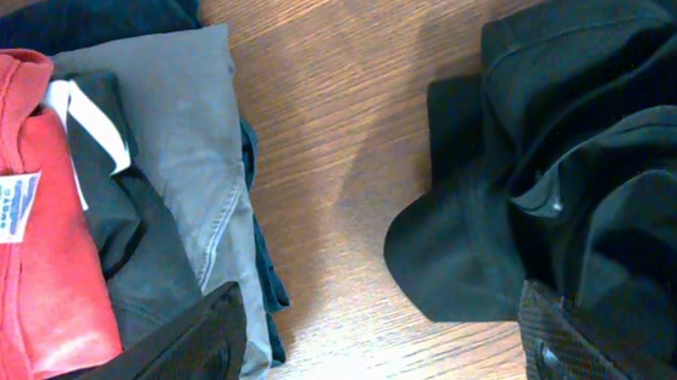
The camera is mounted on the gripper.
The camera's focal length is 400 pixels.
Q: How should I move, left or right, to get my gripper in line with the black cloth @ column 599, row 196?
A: Right.
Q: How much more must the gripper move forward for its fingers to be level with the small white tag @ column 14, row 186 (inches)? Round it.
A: 4 inches.
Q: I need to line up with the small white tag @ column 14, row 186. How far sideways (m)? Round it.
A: 0.19 meters to the left.
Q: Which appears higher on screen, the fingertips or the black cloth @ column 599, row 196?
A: In the 2D image, the black cloth @ column 599, row 196 appears higher than the fingertips.
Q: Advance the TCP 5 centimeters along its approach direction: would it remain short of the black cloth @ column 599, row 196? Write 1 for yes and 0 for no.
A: 1
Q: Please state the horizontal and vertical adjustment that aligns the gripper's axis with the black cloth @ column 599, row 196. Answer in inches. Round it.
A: 4 inches to the right, 1 inch down.
